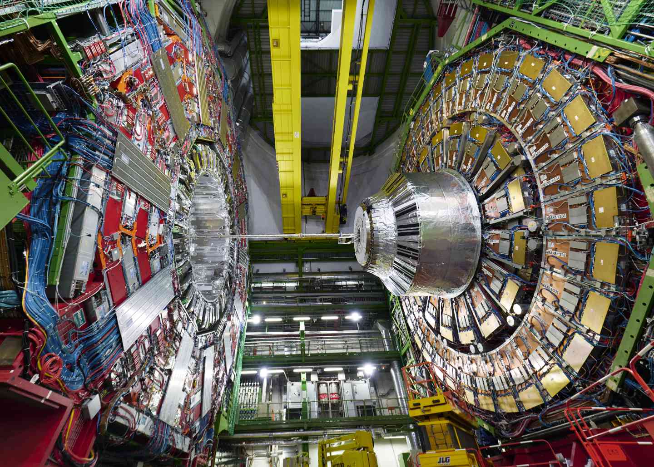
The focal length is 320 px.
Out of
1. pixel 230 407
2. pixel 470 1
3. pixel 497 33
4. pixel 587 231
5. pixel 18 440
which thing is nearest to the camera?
pixel 18 440

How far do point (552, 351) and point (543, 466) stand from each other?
186 cm

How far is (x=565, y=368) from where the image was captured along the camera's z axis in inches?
115

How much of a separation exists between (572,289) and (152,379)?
426cm

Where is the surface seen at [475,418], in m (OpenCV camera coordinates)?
(2.20, 2.74, 4.71)

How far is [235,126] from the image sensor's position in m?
7.92

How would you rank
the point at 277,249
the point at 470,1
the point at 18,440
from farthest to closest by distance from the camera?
the point at 277,249, the point at 470,1, the point at 18,440

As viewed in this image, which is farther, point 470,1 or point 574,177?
point 470,1

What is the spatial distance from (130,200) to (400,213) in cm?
305

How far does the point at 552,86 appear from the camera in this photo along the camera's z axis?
10.4ft

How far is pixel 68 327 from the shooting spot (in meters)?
2.15

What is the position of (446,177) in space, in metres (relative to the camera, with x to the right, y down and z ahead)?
(1.66, -0.78, 4.42)

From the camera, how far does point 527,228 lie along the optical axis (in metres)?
3.33

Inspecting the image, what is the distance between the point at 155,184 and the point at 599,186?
419 cm

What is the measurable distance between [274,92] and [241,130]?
3109 millimetres

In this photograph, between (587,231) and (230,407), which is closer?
(587,231)

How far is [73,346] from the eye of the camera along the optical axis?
2.17 metres

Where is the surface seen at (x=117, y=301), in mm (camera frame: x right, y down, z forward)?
(-1765, 570, 2682)

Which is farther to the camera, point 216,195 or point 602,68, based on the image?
point 216,195

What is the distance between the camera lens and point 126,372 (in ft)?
9.38

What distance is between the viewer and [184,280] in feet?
14.2

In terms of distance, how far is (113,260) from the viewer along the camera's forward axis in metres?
2.64

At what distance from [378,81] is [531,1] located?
7.64 m
